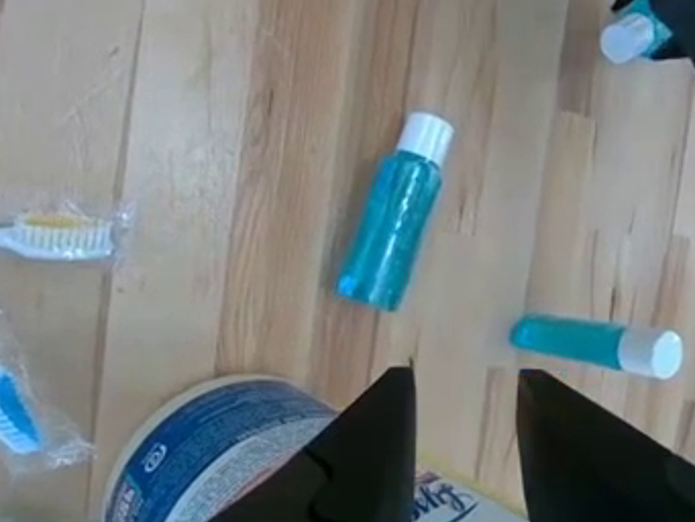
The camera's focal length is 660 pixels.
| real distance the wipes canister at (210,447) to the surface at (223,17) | 16.4 cm |
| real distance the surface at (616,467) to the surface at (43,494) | 24.0 cm |
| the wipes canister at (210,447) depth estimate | 21.9 cm |
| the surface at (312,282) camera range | 29.9 cm |
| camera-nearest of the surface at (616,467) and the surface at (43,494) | The surface at (616,467) |
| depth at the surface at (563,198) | 37.5 cm |
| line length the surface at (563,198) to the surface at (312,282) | 16.6 cm |
